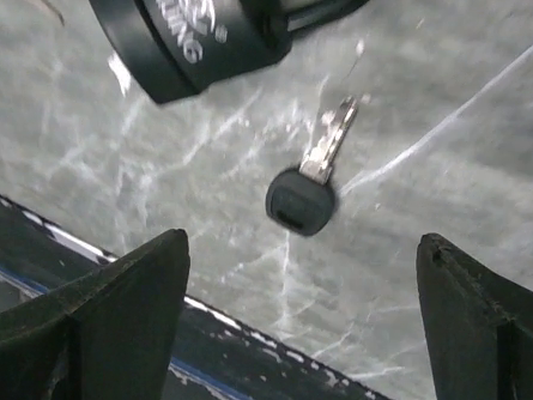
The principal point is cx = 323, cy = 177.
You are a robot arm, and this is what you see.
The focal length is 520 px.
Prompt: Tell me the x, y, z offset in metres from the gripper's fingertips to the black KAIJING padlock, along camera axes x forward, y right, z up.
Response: 0.003, -0.030, 0.063

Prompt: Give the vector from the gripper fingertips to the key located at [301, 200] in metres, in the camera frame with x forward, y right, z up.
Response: 0.054, -0.003, 0.010

